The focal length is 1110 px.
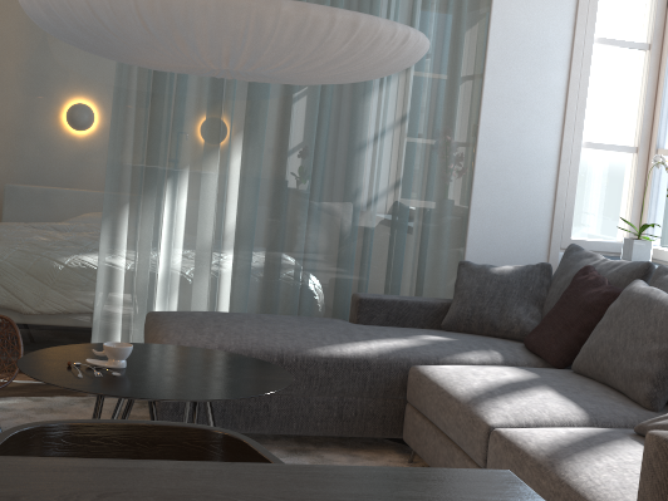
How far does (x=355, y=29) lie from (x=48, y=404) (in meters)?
2.26

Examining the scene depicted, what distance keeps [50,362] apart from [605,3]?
31.0 m

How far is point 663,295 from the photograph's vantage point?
13.3ft

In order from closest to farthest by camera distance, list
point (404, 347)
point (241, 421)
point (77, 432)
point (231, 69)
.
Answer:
1. point (77, 432)
2. point (231, 69)
3. point (241, 421)
4. point (404, 347)

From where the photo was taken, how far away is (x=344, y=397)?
436 centimetres

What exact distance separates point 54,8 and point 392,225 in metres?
2.31

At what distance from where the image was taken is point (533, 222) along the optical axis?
18.5ft

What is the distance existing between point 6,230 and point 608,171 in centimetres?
2931

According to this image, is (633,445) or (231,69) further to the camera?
(231,69)

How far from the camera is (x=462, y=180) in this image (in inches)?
218

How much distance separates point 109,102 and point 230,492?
3.77 m

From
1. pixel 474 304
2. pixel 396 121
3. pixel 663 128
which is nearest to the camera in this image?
pixel 474 304

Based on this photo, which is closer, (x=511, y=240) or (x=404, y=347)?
(x=404, y=347)

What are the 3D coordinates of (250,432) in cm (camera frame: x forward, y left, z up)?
(430, 32, -70)

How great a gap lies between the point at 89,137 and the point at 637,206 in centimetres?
278

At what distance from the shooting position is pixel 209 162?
5.29 m

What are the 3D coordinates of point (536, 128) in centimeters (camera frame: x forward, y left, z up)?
(560, -103, 62)

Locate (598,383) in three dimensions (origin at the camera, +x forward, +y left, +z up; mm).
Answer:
(4107, -990, -499)

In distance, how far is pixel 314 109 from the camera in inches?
211

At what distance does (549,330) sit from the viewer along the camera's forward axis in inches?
181

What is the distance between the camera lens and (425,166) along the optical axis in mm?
5501

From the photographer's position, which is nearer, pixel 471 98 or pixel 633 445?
pixel 633 445

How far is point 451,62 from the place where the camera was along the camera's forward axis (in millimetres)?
5474
